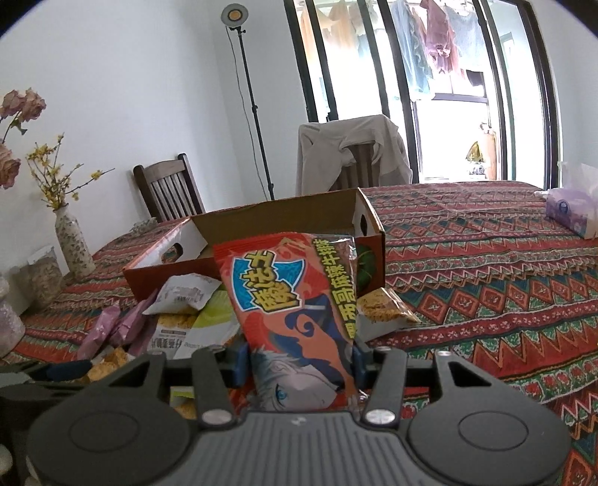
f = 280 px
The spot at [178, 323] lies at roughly 25.2 cm from the camera.
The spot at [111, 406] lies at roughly 5.1 cm from the camera.
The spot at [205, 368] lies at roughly 7.9 cm from the camera.
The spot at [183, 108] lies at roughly 126.4 cm from the camera.
